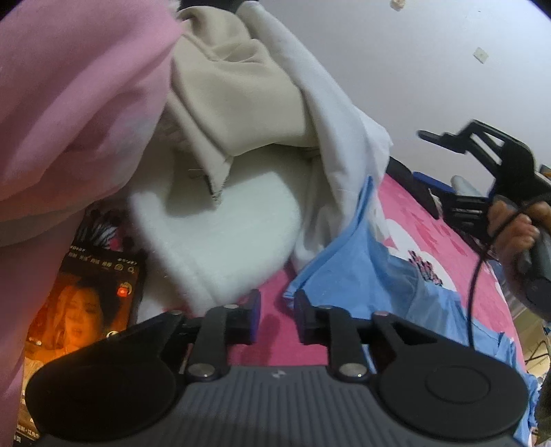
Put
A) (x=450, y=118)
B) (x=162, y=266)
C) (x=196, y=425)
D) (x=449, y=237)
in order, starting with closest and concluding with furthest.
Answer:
(x=196, y=425)
(x=162, y=266)
(x=449, y=237)
(x=450, y=118)

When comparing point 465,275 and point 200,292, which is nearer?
point 200,292

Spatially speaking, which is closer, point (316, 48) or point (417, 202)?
point (417, 202)

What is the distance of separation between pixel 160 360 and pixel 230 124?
14.1cm

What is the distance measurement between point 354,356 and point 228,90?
0.161m

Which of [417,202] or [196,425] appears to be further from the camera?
[417,202]

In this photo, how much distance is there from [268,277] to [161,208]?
3.60 inches

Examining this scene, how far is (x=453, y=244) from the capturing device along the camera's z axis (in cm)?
56.3

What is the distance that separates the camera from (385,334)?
77 mm

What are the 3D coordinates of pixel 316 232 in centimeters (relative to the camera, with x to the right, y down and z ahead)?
(3.3, -0.3, 21.0)

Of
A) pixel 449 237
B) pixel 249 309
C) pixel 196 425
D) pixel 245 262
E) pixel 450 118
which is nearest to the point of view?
pixel 196 425

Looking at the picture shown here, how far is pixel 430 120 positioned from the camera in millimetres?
1279

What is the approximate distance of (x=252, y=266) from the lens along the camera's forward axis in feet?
0.567

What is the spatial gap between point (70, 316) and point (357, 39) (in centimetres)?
181.9

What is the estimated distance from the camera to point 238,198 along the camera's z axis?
0.191 m

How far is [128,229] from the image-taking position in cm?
17.1

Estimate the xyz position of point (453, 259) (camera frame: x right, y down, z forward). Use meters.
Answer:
(0.396, 0.054, 0.481)

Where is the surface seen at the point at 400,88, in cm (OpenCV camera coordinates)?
(76.2, -91.1, 127.3)

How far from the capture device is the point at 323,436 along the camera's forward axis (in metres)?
0.039

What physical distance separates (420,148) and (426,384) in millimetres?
1699

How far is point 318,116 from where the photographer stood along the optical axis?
0.187m

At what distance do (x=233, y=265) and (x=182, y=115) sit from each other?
97 millimetres

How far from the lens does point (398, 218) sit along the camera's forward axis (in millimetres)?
450
